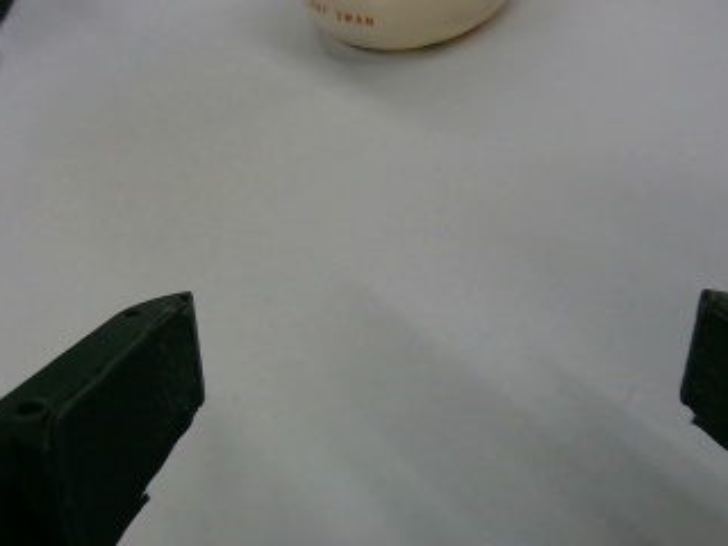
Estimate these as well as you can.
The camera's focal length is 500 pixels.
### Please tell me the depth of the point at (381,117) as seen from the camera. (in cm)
19.8

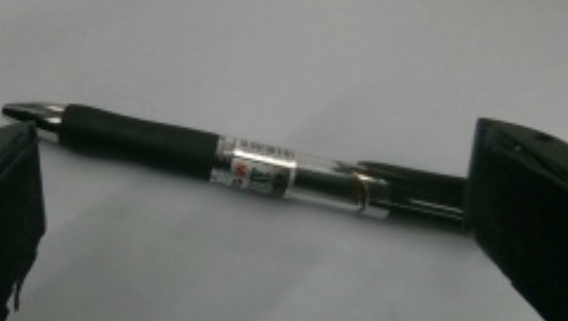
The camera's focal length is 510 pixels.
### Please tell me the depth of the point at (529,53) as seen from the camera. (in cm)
16.8

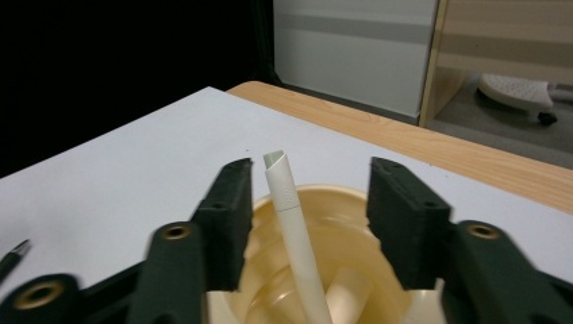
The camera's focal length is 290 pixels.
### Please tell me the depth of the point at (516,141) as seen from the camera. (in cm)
129.2

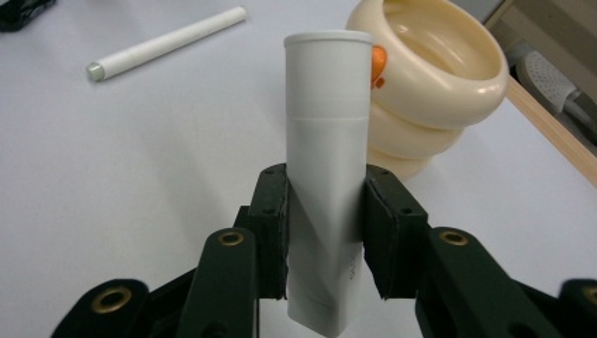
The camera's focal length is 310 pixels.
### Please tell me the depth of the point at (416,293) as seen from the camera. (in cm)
7.6

